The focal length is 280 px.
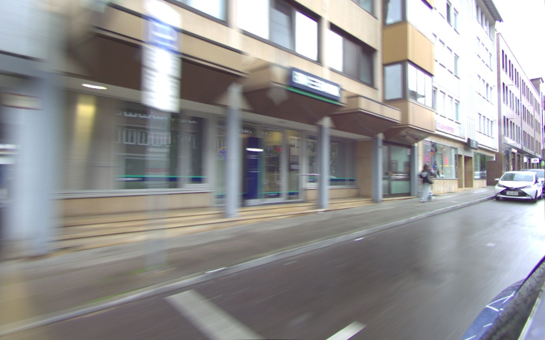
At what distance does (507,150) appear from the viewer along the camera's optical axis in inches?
1095

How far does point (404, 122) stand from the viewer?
1127cm

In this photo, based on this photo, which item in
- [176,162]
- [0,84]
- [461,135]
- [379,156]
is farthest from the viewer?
[461,135]

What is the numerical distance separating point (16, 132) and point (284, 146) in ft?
22.1

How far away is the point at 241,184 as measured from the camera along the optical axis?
27.7ft

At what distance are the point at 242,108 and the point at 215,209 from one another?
250 cm

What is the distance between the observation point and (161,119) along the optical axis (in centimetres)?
713

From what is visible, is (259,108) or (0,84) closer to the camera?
(0,84)

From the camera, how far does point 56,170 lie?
4.60 m

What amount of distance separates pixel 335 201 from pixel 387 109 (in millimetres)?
3646

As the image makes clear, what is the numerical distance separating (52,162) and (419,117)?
12297 millimetres

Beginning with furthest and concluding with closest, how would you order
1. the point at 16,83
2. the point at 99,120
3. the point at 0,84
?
1. the point at 99,120
2. the point at 0,84
3. the point at 16,83

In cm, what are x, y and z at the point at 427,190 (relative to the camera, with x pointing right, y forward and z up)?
(675, 1198, -98)

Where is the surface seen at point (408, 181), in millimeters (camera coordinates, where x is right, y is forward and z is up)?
(6888, 13872, -710)

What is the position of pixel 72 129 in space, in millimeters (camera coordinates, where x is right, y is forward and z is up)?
(-3905, 5607, 706)

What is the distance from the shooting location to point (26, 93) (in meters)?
4.38

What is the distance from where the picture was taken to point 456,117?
59.2 feet

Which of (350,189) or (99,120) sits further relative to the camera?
(350,189)

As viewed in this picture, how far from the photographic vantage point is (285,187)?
9.39m

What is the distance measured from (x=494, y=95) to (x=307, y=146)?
24.4 m

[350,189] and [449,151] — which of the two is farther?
[449,151]

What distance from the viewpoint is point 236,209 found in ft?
22.6

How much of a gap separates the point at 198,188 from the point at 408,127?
872cm
